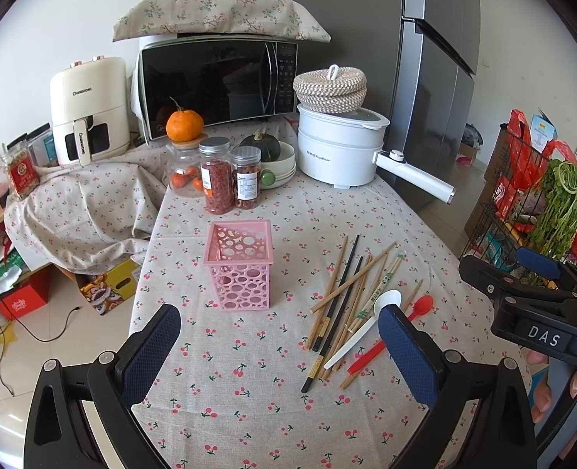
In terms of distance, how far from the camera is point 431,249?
0.432 meters

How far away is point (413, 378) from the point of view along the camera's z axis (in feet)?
0.229

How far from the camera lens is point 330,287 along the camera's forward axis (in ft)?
1.133

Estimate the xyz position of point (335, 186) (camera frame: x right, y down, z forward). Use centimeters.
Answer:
(12.0, -12.2, 58.4)

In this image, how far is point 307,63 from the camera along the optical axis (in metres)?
0.765

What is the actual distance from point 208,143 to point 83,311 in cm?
71.5

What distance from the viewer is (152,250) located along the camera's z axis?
1.240 feet

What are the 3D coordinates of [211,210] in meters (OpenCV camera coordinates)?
(-0.158, -0.050, 0.469)

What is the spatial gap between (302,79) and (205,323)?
51.9 cm

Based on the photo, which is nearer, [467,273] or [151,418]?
[467,273]

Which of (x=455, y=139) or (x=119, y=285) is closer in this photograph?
(x=119, y=285)

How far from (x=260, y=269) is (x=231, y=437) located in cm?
19.9

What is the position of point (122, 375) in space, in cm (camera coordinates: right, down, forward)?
(-5.5, 4.7, 5.4)

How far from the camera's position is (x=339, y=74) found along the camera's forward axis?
47.5 centimetres

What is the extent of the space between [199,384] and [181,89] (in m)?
0.611

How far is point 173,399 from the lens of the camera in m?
0.201

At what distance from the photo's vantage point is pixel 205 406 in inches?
7.98

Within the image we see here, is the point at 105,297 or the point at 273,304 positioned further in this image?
the point at 105,297

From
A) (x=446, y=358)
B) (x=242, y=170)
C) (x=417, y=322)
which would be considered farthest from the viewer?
(x=242, y=170)

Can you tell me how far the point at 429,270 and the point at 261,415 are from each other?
0.370m

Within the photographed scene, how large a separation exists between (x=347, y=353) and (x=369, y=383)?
0.168ft

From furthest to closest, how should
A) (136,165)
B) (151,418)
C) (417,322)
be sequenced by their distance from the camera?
(136,165)
(417,322)
(151,418)

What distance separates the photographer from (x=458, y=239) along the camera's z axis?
101.2 cm
